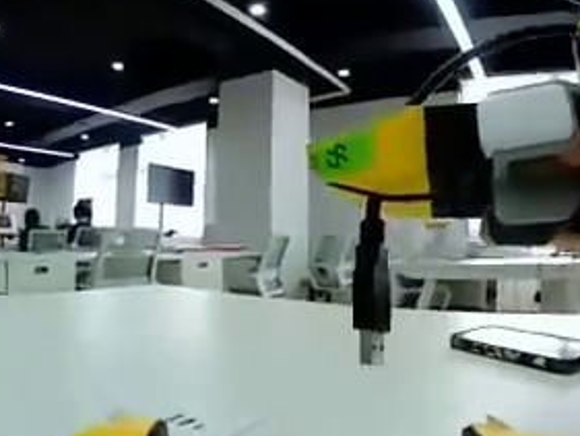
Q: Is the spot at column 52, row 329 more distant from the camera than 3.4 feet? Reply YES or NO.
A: NO.
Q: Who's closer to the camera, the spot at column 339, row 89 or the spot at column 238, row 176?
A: spot at column 238, row 176
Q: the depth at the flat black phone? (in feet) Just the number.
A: 1.1
